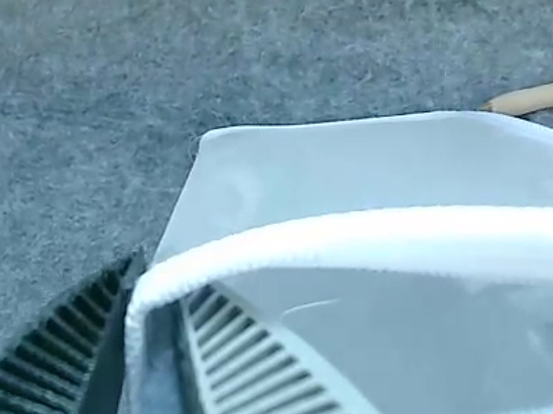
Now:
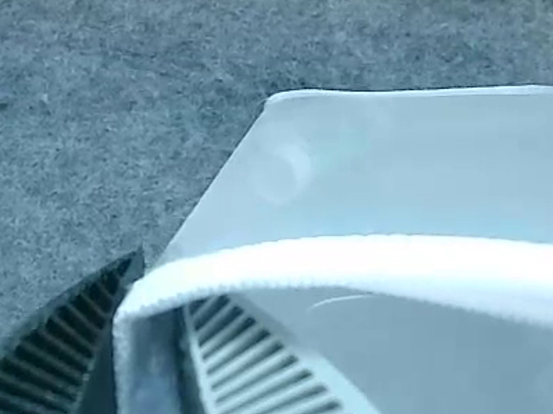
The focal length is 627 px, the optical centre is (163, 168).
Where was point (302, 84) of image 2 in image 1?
[228, 119]
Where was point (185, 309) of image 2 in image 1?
moved
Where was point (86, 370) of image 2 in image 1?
on the gripper
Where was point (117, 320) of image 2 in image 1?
moved
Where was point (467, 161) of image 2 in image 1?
[386, 170]
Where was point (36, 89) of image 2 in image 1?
out of view
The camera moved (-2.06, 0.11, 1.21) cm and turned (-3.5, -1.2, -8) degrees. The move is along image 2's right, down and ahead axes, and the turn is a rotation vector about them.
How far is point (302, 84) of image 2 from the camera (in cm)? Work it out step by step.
Match in image 1: (228, 119)
Lens distortion: small
Without the rotation = (228, 119) rotated by (3.5, 1.2, 8) degrees = (251, 91)
Parallax in x = 251 - 302 = -51 px
Pixels from centre = 251 - 163 = 88 px
Depth = (focal length * move right - pixels from centre * move ahead) / parallax = (627 * (-2.06) - 88 * 1.21) / (-51) = (-1291.62 - 106.48) / (-51) = -1398.1 / (-51) = 27.4 cm
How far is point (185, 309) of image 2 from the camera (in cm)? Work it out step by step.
Match in image 1: it moved, so can't triangulate
Depth ~ 11.1 cm
